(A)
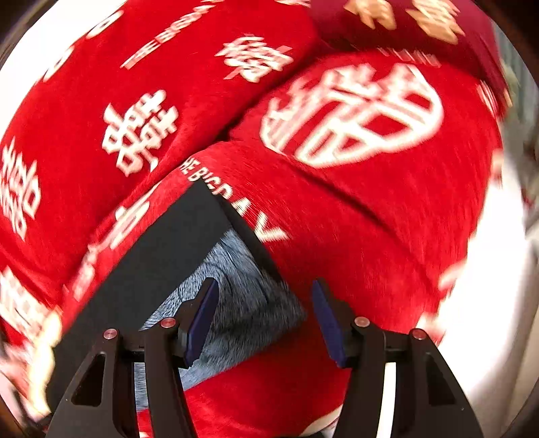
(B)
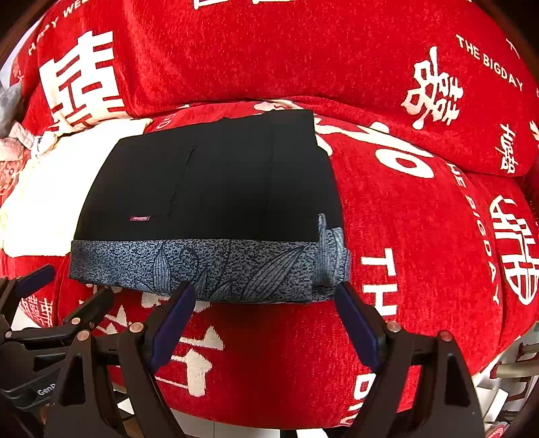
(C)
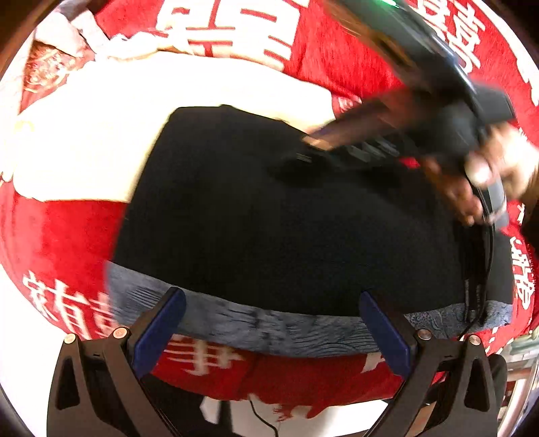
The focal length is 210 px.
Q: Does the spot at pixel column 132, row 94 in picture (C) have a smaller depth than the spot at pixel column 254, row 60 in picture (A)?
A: Yes.
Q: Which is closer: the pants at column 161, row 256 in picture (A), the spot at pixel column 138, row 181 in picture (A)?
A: The pants at column 161, row 256 in picture (A).
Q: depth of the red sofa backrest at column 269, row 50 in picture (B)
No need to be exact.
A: 255 millimetres.
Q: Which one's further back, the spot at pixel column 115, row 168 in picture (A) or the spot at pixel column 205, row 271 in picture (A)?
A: The spot at pixel column 115, row 168 in picture (A).
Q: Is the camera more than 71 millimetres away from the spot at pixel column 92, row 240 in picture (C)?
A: Yes.
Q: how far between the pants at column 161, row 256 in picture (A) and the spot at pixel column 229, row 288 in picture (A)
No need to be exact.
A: 65 millimetres.
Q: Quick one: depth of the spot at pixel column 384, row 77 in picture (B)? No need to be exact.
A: 256 millimetres.
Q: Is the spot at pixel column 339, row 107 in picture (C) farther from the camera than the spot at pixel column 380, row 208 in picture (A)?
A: Yes.
